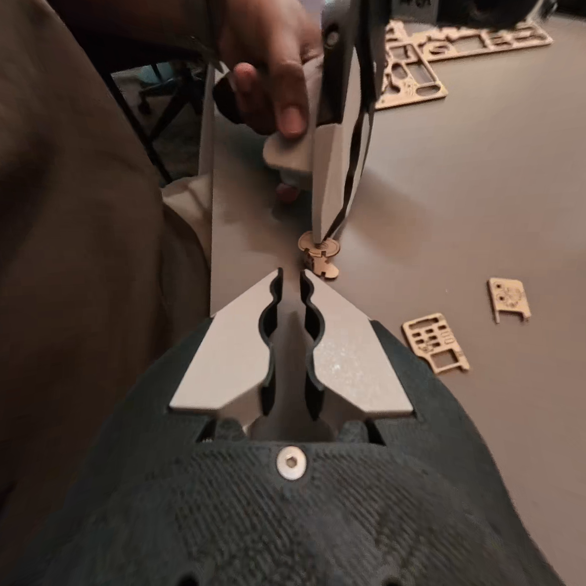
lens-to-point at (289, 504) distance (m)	0.044
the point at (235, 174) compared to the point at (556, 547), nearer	point at (556, 547)
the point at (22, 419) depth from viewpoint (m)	0.113
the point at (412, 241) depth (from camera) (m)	0.190
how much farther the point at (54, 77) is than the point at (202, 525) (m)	0.086
